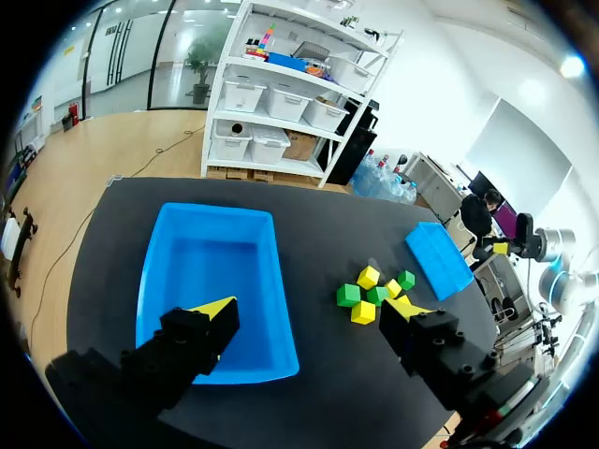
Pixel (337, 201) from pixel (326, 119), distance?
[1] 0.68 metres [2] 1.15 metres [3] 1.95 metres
[2] 1.15 metres
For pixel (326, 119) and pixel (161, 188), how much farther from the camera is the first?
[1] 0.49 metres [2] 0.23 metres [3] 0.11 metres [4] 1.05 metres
[4] 1.05 metres
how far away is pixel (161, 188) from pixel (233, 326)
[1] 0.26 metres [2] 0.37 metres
[2] 0.37 metres
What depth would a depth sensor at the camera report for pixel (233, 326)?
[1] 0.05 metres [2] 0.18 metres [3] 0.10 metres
[3] 0.10 metres
